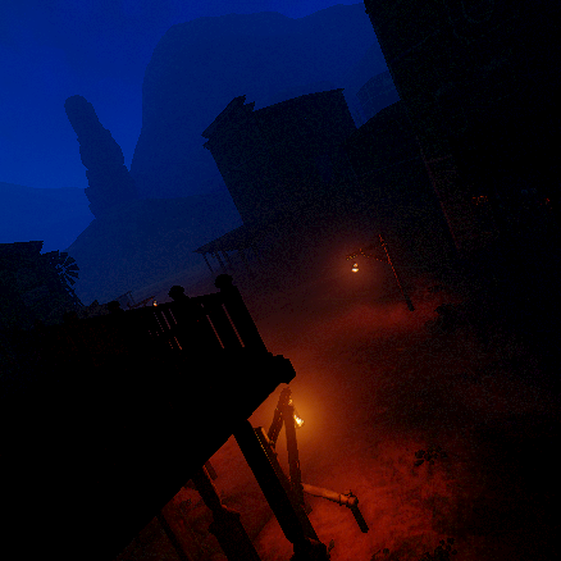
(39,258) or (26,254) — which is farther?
(39,258)

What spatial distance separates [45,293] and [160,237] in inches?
1969

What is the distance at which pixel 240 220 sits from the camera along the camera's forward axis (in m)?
70.9

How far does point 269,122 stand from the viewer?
27638 mm

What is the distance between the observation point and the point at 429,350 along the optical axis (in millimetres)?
12749

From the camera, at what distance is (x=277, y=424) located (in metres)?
7.10

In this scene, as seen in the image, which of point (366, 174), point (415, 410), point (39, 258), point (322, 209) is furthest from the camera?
point (322, 209)

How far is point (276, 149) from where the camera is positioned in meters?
27.9

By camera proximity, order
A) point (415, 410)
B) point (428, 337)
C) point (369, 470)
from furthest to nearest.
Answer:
point (428, 337) > point (415, 410) > point (369, 470)

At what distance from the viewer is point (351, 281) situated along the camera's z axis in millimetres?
22716

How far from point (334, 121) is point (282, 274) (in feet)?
40.8

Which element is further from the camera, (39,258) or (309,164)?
(309,164)

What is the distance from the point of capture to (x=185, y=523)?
7.92 meters

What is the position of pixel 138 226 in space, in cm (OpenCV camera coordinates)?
(-2604, -1036, 7827)

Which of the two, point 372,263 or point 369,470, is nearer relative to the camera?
point 369,470

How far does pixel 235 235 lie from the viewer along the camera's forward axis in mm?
34427

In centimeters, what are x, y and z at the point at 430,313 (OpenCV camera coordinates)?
(559, 120, 1498)

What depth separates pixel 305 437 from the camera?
11831mm

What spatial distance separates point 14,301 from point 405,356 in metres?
16.5

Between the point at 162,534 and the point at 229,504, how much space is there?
157cm

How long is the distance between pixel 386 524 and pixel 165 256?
66.3m

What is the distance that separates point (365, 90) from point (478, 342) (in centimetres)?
5494

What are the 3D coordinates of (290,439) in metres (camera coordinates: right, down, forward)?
(0.18, 2.62, 7.20)
